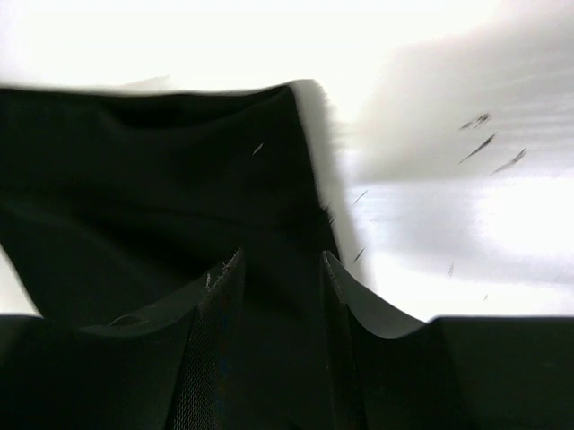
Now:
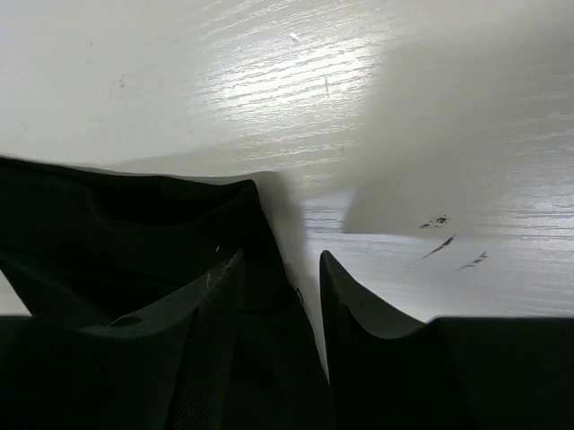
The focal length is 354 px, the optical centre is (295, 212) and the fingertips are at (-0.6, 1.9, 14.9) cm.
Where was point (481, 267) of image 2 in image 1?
[518, 168]
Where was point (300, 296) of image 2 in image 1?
[330, 215]
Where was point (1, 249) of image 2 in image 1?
[1, 191]
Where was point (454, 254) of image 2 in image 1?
[491, 156]
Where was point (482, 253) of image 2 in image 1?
[522, 150]
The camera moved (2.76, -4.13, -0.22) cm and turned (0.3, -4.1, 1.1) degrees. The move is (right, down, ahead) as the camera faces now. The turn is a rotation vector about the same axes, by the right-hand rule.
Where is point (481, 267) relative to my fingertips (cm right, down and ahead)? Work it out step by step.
In image 1: (518, 168)
Lens distortion: small
Corrected for the turn = (518, 168) rotated by (-0.3, 4.1, -1.1) degrees = (554, 163)
Disparity in y = 163 - 267 = -104 px
Pixels from centre = 163 - 212 = -49 px
Depth = (focal length * move down - pixels from centre * move ahead) / disparity = (354 * (-4.13) - (-49) * (-0.22)) / (-104) = (-1462.02 - 10.78) / (-104) = -1472.8 / (-104) = 14.2 cm
Right of the camera = (x - centre x) * depth / focal length = (481 - 295) * 14.2 / 354 = 7.5 cm
Down from the camera = (y - centre y) * depth / focal length = (267 - 212) * 14.2 / 354 = 2.2 cm
Offset = (right, down, depth) - fingertips = (7.5, 2.2, 14.2) - (-0.6, 1.9, 14.9) = (8.1, 0.3, -0.7) cm
If I closed now, would that point be between the fingertips? no
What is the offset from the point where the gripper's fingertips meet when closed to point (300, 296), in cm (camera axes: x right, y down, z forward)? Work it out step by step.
In image 1: (330, 215)
Lens distortion: small
Corrected for the turn = (330, 215) rotated by (-0.3, 4.1, -1.1) degrees = (356, 216)
Disparity in y = 216 - 296 = -80 px
Pixels from centre = 216 - 212 = 4 px
Depth = (focal length * move down - pixels from centre * move ahead) / disparity = (354 * (-4.13) - 4 * (-0.22)) / (-80) = (-1462.02 - (-0.88)) / (-80) = -1461.14 / (-80) = 18.3 cm
Right of the camera = (x - centre x) * depth / focal length = (300 - 295) * 18.3 / 354 = 0.3 cm
Down from the camera = (y - centre y) * depth / focal length = (296 - 212) * 18.3 / 354 = 4.3 cm
Offset = (right, down, depth) - fingertips = (0.3, 4.3, 18.3) - (-0.6, 1.9, 14.9) = (0.9, 2.4, 3.4) cm
If I closed now, would that point be between the fingertips? no
